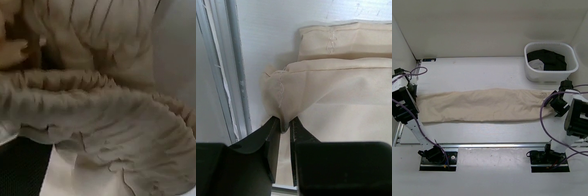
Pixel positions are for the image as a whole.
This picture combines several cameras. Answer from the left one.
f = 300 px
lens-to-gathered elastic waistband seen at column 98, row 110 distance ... 106 millimetres
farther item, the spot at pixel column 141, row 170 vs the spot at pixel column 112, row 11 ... the spot at pixel column 141, row 170
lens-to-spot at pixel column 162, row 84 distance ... 134 millimetres
